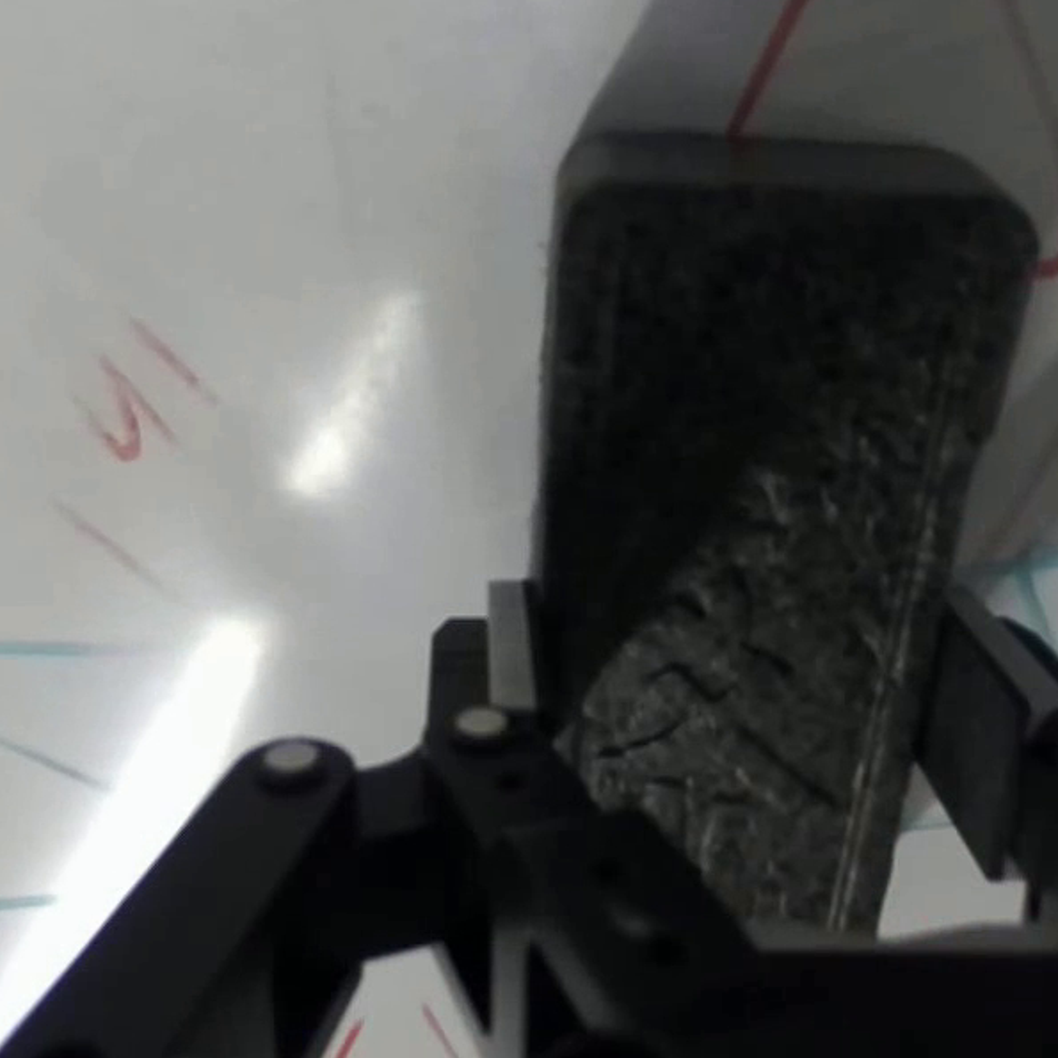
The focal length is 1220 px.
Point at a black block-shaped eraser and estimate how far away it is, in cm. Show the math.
Position in the image: (769, 397)
Edges: (540, 507), (956, 544)
Apparent span = √((956 - 540)² + (544 - 507)²) = 418 px
Physical span ≈ 4.9 cm
Distance = focal length × physical span / apparent span = 1220 × 4.9 / 418 = 14.3 cm
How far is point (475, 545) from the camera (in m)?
0.182
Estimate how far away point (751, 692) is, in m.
0.150
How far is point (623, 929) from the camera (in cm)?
8.9
